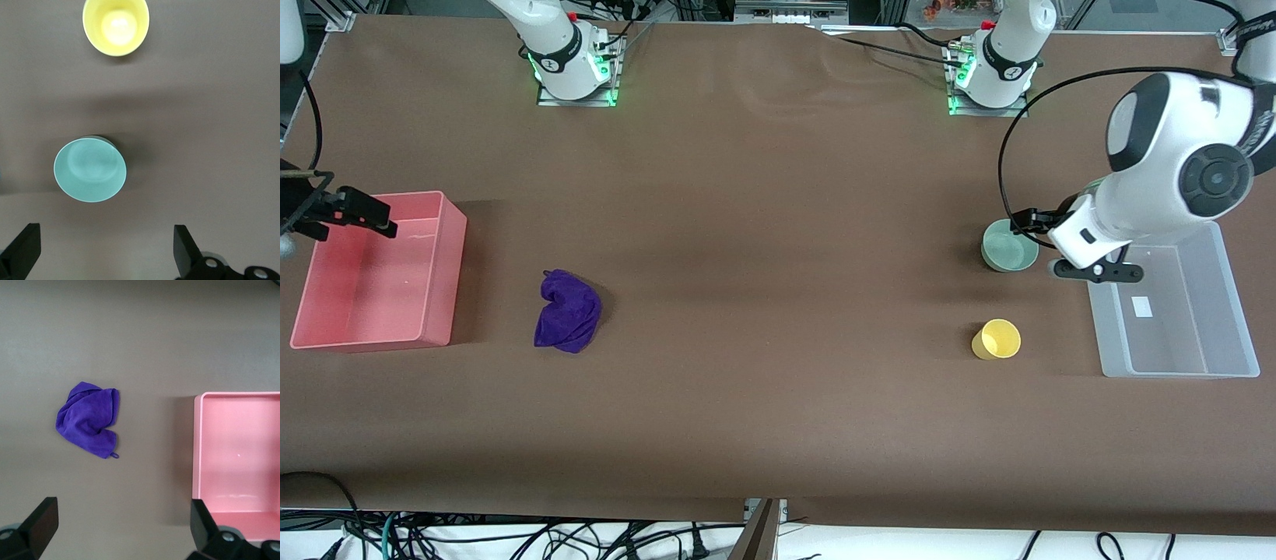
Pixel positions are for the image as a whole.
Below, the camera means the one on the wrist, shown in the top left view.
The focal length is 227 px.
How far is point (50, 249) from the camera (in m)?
0.50
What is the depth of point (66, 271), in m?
0.52
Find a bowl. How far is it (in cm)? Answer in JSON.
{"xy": [90, 168], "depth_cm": 42.6}
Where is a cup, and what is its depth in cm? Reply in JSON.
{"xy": [115, 26], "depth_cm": 33.0}
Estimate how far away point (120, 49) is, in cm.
32.5
